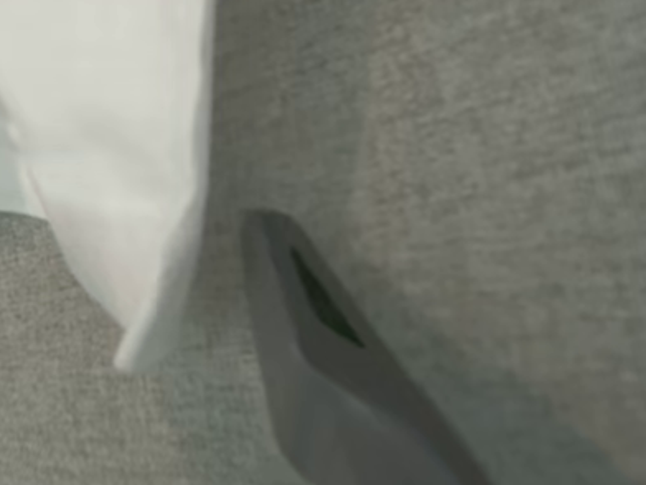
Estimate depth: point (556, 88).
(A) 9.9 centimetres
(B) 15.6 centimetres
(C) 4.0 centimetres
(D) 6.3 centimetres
A
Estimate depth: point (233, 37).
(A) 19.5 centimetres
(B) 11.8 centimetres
B
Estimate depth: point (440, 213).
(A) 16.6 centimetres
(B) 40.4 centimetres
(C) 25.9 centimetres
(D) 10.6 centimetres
D
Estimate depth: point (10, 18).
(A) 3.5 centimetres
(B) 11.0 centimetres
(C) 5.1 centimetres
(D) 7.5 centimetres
B
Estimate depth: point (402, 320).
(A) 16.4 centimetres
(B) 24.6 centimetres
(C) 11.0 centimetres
C
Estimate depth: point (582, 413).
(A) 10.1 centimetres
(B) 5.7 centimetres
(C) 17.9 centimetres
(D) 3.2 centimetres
A
